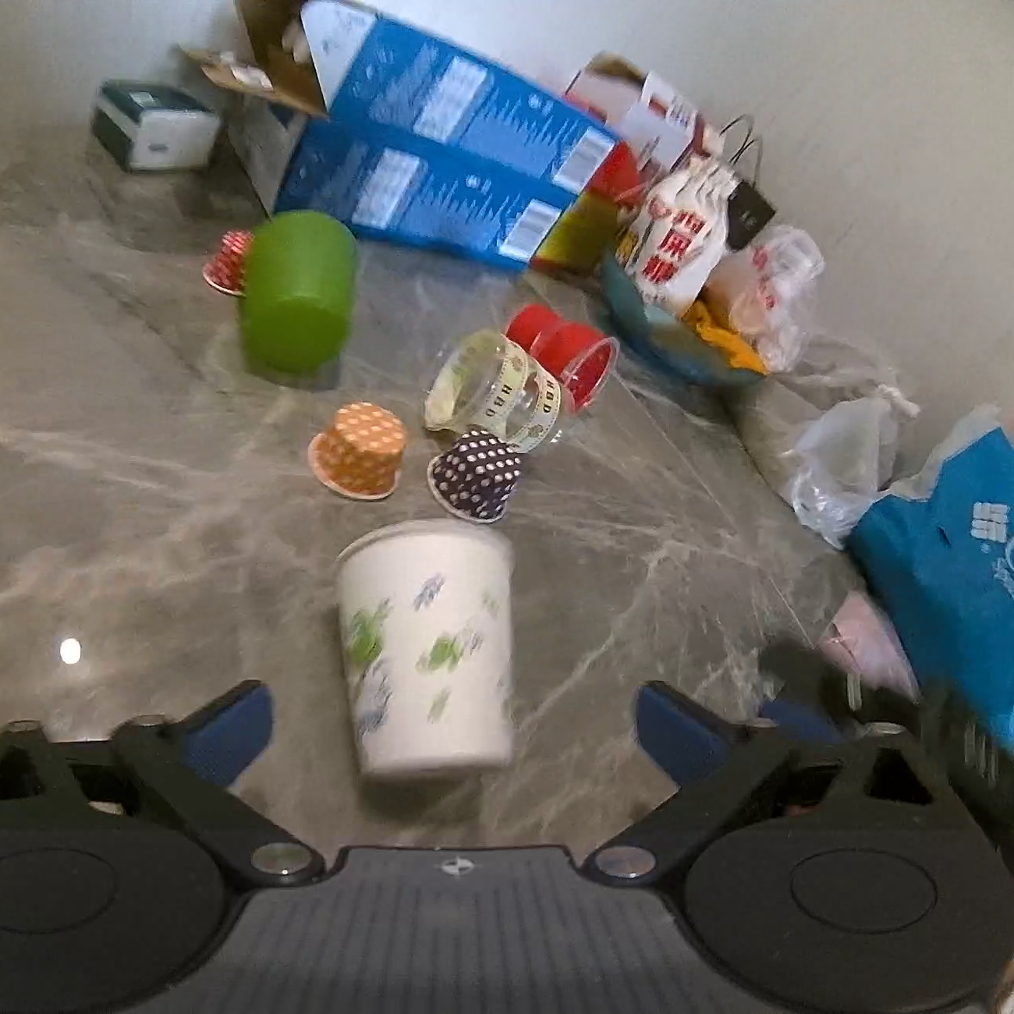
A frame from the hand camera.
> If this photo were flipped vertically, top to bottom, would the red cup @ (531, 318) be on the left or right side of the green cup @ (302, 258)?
Right
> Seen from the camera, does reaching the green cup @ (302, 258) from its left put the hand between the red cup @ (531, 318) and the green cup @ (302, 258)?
No
